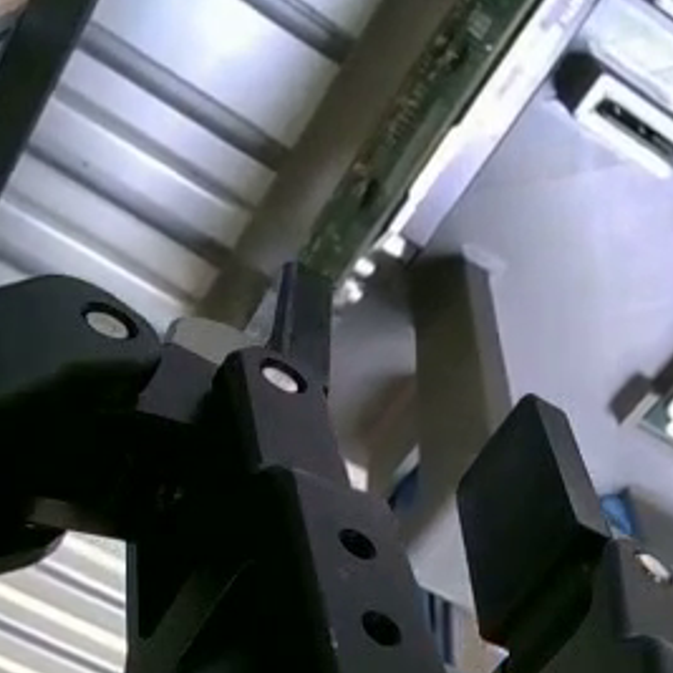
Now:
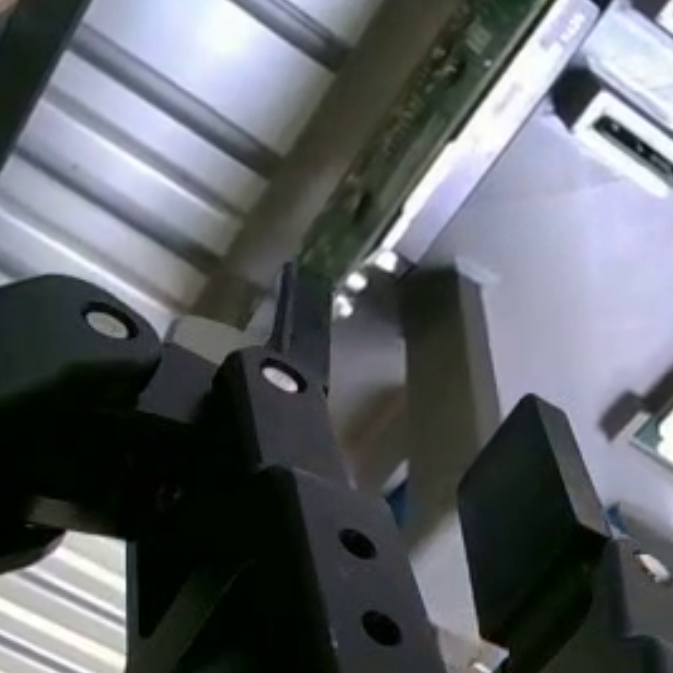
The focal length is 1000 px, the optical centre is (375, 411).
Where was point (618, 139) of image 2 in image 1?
[621, 122]
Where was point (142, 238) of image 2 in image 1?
[154, 232]
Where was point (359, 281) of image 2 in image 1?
[367, 266]
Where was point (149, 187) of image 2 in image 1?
[160, 182]
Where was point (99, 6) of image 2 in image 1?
[106, 4]
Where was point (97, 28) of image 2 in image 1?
[105, 26]
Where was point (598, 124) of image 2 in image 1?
[600, 108]
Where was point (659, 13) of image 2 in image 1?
out of view
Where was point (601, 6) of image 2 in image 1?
out of view
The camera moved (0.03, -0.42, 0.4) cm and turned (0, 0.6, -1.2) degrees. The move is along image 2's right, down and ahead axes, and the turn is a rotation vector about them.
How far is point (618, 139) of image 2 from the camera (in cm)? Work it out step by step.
Match in image 1: (621, 122)
Lens distortion: small
With the camera's turn undone = (621, 122) rotated by (0, -0.6, 1.2) degrees = (616, 128)
Parallax in y = 128 - 139 = -11 px
Pixels from centre = 128 - 411 = -283 px
Depth = (focal length * move down - pixels from centre * move ahead) / parallax = (1000 * (-0.42) - (-283) * 0.4) / (-11) = (-420 - (-113.2)) / (-11) = -306.8 / (-11) = 27.9 cm
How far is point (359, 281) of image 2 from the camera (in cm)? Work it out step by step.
Match in image 1: (367, 266)
Lens distortion: small
With the camera's turn undone = (367, 266) rotated by (0, -0.6, 1.2) degrees = (360, 266)
Parallax in y = 266 - 281 = -15 px
Pixels from centre = 266 - 411 = -145 px
Depth = (focal length * move down - pixels from centre * move ahead) / parallax = (1000 * (-0.42) - (-145) * 0.4) / (-15) = (-420 - (-58)) / (-15) = -362 / (-15) = 24.1 cm
